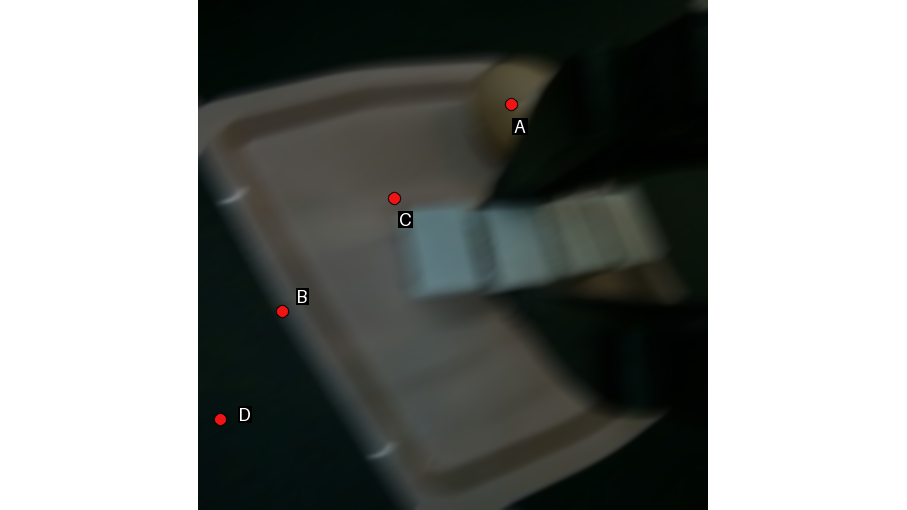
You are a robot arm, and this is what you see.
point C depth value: 16cm
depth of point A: 16cm
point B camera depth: 14cm
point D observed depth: 13cm
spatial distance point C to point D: 12cm
